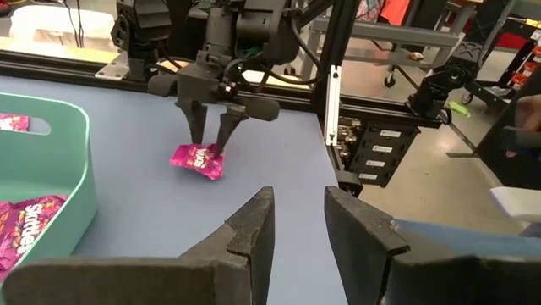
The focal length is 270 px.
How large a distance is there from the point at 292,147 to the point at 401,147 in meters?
0.31

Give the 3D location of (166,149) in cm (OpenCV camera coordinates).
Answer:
(-16.5, -0.9, 42.4)

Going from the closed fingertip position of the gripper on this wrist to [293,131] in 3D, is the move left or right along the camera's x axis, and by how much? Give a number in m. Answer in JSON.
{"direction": "right", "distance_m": 0.029}

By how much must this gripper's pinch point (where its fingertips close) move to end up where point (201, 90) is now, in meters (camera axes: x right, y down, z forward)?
(-0.095, -0.097, 0.219)

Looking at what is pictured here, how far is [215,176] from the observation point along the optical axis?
15.24 inches

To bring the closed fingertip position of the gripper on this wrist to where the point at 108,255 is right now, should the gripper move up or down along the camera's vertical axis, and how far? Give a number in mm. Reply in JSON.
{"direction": "down", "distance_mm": 85}

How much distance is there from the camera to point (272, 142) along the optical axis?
0.48 m

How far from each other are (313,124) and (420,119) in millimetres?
250

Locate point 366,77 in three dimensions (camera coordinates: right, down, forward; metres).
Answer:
(1.045, -0.865, 3.044)

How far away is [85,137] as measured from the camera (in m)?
0.25

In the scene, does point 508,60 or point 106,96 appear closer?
point 106,96

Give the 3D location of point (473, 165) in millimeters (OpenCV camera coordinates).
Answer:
(1534, 78, 2069)

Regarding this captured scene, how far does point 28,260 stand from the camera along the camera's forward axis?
0.664ft

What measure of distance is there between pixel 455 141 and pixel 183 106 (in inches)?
101.78

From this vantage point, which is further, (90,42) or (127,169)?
(90,42)

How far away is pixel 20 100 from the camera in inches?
10.67

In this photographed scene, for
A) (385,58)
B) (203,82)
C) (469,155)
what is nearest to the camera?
(203,82)

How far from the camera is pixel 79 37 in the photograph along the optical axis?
1399 mm

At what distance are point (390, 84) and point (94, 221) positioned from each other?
3.15m

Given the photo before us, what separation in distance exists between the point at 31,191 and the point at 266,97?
1.319 feet

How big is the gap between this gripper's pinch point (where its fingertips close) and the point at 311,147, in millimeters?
380

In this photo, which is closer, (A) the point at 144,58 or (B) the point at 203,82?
(B) the point at 203,82

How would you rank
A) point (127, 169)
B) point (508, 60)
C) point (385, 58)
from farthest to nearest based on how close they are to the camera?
point (508, 60), point (385, 58), point (127, 169)

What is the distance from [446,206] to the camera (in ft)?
5.47

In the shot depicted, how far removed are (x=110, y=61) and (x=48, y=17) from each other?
1.26 m

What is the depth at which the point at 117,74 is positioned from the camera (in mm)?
545

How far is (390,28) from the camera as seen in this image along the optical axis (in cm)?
211.7
